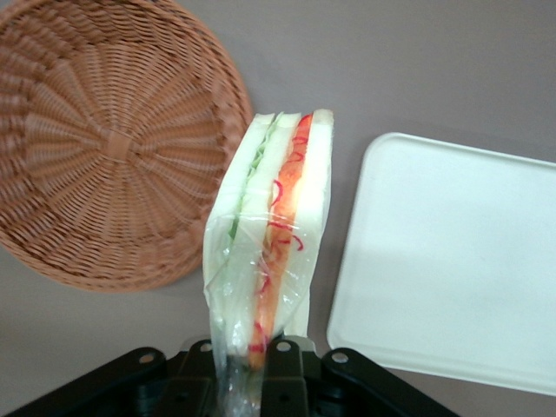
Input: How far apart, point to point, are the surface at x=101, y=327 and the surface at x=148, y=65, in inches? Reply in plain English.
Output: About 11.9 inches.
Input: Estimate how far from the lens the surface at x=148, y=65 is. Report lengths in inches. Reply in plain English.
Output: It's roughly 13.6 inches from the lens.
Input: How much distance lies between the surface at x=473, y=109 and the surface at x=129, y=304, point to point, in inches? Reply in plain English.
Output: Somewhere around 17.6 inches.
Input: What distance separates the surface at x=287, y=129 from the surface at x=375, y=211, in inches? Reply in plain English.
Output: 8.7 inches or so.
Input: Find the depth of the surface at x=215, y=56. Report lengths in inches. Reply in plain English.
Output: Approximately 12.0 inches.
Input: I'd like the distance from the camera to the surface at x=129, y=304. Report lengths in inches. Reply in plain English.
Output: Estimated at 15.5 inches.
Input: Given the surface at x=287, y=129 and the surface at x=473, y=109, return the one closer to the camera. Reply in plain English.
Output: the surface at x=287, y=129
